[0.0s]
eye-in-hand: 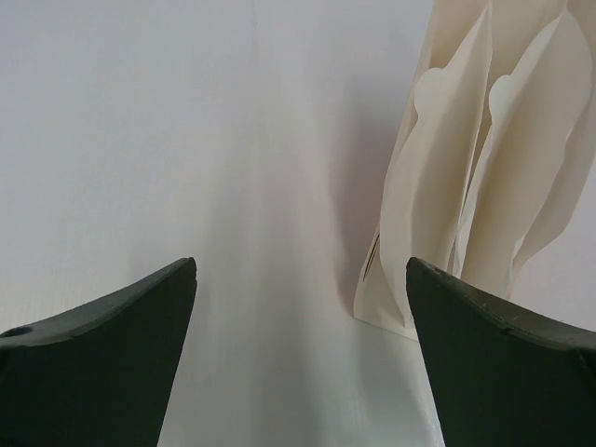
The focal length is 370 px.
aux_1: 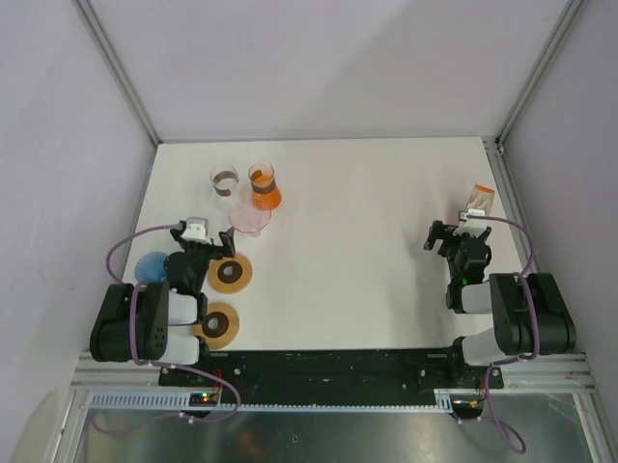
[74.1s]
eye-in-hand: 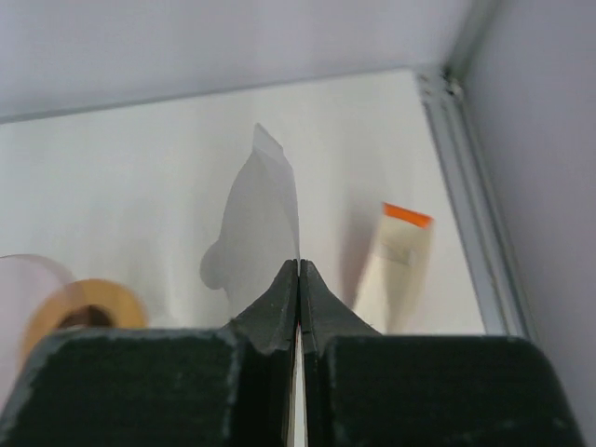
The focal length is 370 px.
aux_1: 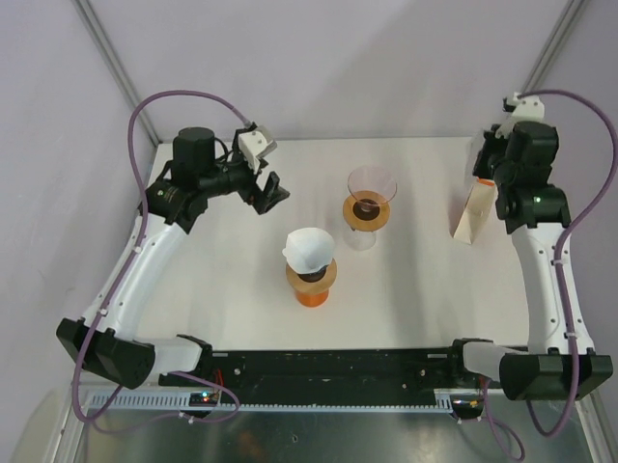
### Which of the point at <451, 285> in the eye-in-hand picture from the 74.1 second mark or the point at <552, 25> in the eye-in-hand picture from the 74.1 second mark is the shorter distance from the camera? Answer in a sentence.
The closer one is the point at <552, 25> in the eye-in-hand picture from the 74.1 second mark.

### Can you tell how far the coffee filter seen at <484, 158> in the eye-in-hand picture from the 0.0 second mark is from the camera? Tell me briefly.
Looks like 0.134 m.

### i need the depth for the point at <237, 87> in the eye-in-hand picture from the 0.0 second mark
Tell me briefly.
Estimated at 0.284 m.

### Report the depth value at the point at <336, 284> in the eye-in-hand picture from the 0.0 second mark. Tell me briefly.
0.205 m, roughly.

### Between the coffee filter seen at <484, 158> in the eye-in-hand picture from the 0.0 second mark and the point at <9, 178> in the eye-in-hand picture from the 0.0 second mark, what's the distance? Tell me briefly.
Estimated: 0.301 m.

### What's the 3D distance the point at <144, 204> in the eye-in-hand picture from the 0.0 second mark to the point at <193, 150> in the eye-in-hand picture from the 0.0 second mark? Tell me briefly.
Roughly 0.051 m in a straight line.

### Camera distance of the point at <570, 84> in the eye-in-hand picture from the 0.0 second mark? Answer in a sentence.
The point at <570, 84> in the eye-in-hand picture from the 0.0 second mark sits about 0.121 m away.

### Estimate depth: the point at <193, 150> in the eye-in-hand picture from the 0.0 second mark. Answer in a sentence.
It's 0.257 m away.

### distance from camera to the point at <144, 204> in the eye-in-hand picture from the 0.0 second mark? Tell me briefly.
Looks like 0.238 m.

